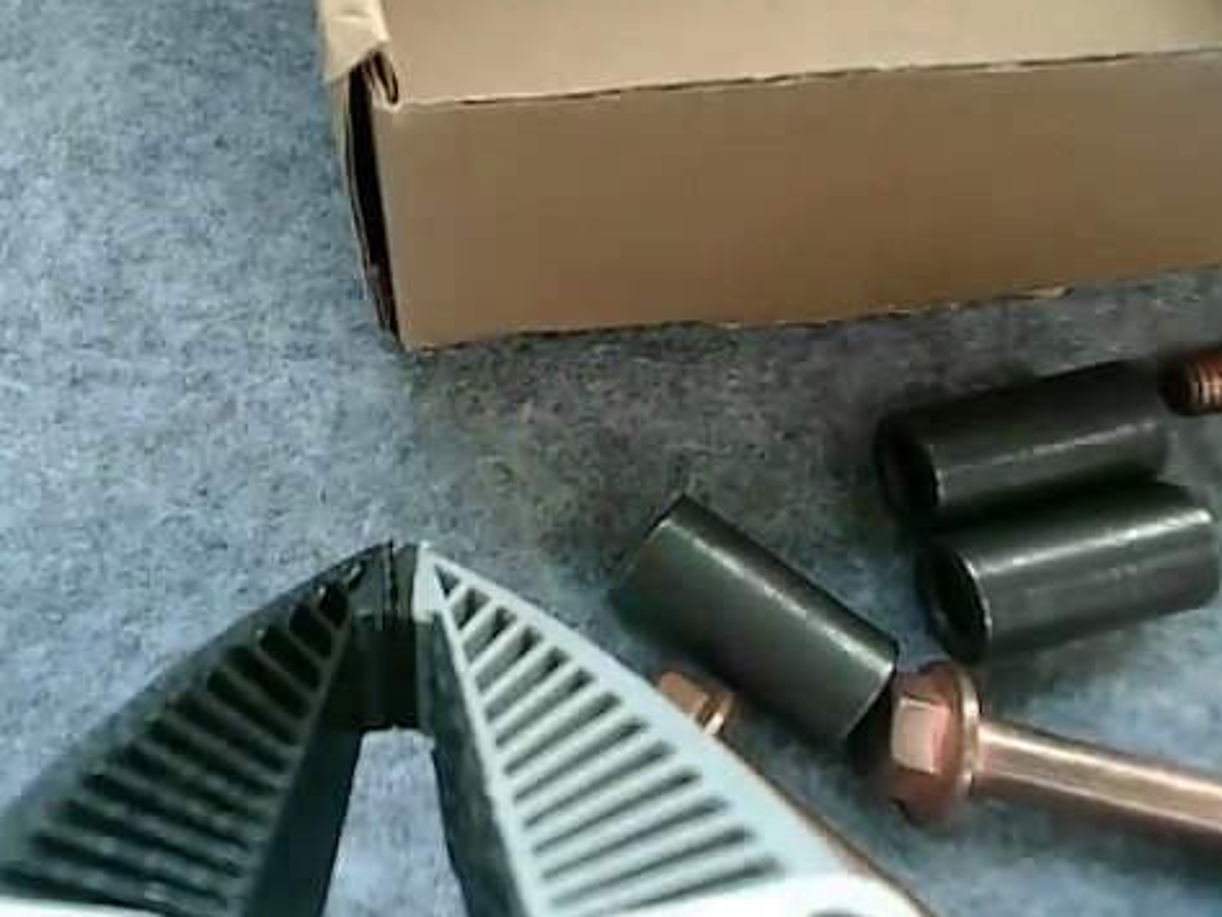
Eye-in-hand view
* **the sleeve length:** 0.033 metres
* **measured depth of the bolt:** 0.143 metres
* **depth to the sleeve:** 0.147 metres
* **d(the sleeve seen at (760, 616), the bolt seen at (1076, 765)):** 0.042 metres
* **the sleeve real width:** 0.017 metres
